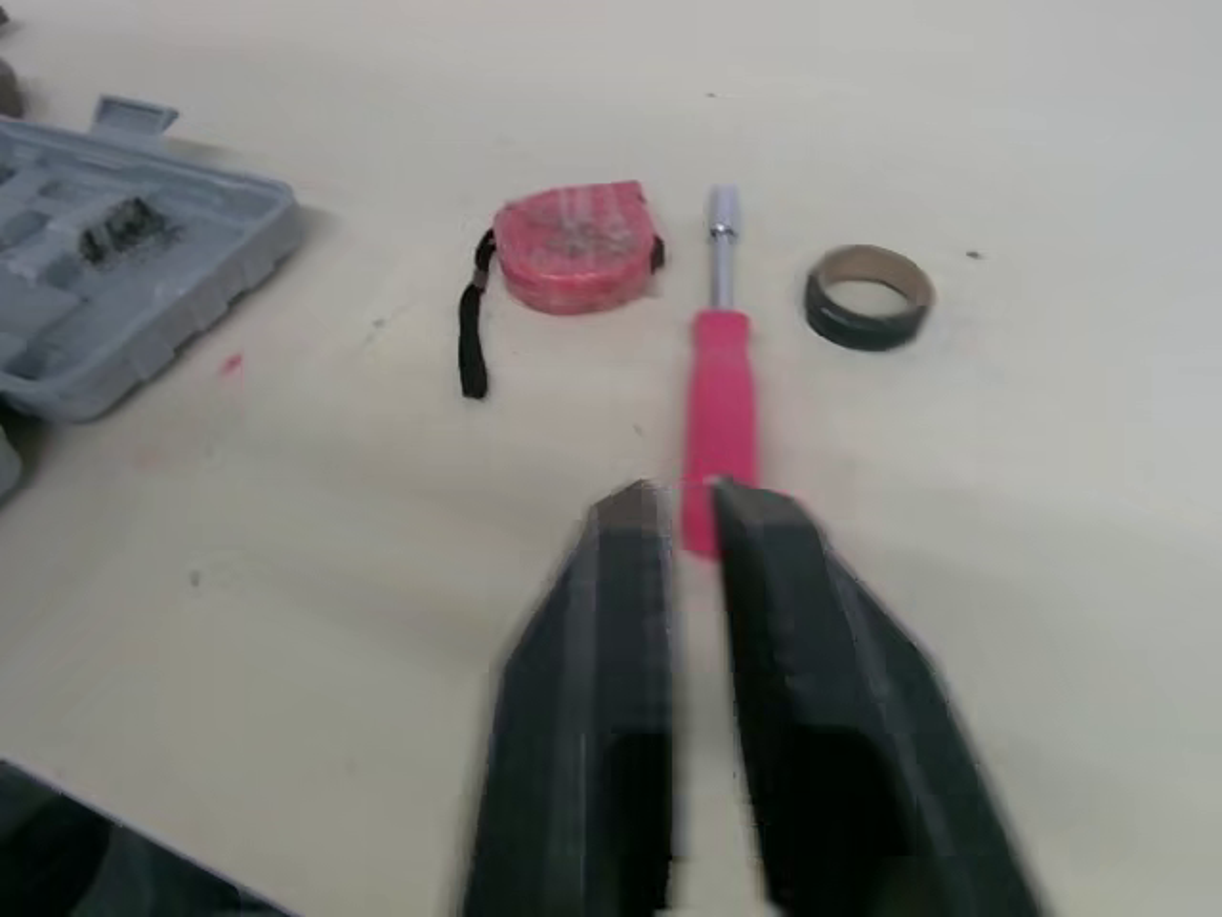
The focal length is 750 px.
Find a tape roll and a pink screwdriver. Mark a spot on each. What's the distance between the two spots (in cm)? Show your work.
Tape roll: pixel (850, 329), depth ~ 25.0 cm
Pink screwdriver: pixel (718, 396), depth ~ 22.9 cm
Gap in the image plane ~ 5.3 cm
Depth gap = 25.0 - 22.9 = 2.1 cm
Distance = sqrt(gap in the image plane**2 + depth gap**2) = sqrt(5.3**2 + 2.1**2) = 5.7 cm
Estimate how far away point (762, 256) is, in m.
0.30
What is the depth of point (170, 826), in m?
0.16
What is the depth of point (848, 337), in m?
0.25
